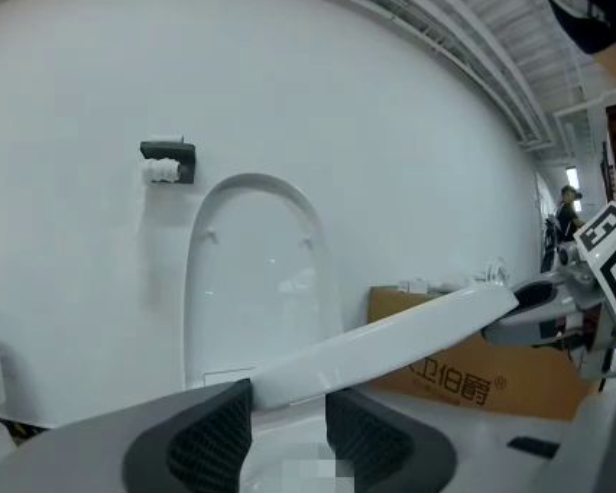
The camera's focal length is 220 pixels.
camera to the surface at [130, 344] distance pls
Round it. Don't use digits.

fifty-three centimetres

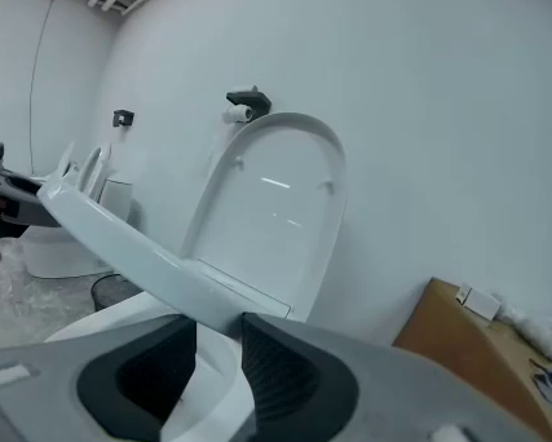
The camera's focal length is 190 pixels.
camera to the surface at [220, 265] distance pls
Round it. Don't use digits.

fifty-three centimetres

